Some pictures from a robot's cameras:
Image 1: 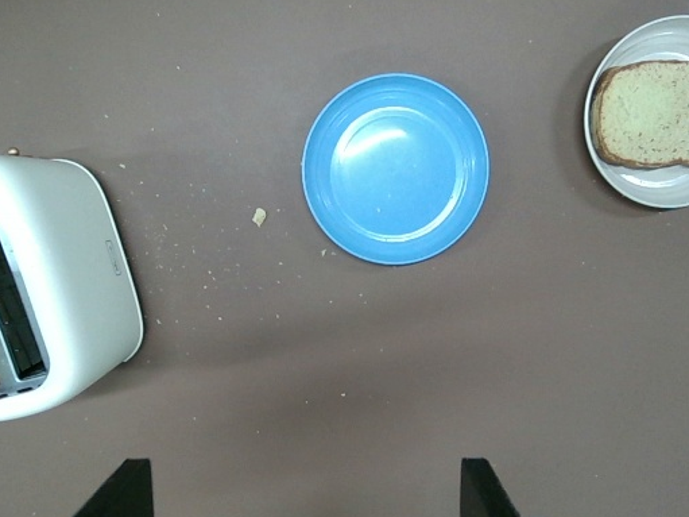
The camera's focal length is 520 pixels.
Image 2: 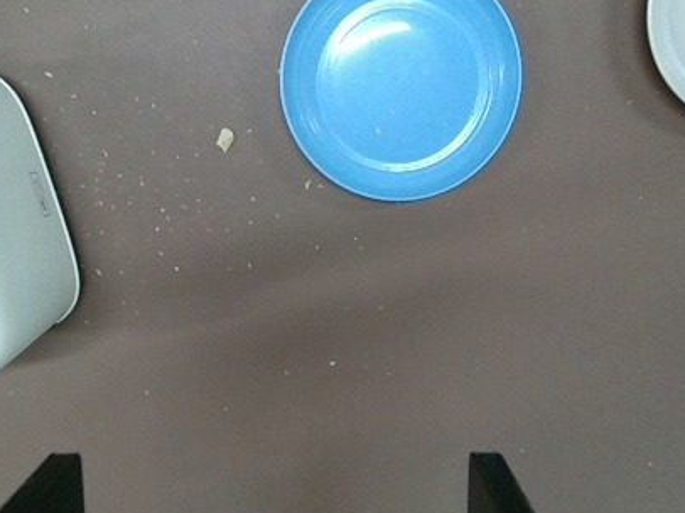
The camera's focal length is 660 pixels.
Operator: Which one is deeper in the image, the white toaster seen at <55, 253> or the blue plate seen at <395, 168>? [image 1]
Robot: the blue plate
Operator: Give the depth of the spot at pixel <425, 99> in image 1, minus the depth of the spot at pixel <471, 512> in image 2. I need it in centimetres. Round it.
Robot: 41 cm
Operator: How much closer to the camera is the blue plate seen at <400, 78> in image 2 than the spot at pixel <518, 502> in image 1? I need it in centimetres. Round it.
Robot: 8 cm
